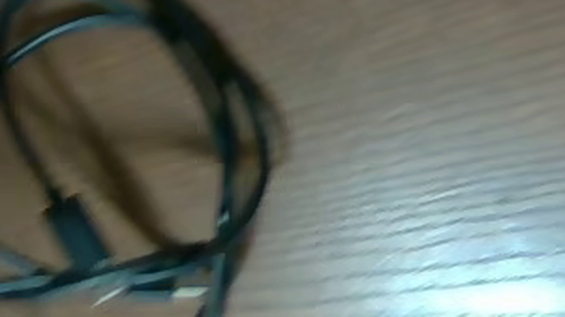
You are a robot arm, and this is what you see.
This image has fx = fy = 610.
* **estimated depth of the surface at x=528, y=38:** 18.5 cm
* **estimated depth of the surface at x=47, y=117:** 26.1 cm
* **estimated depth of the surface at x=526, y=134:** 19.2 cm
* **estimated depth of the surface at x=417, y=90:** 20.2 cm
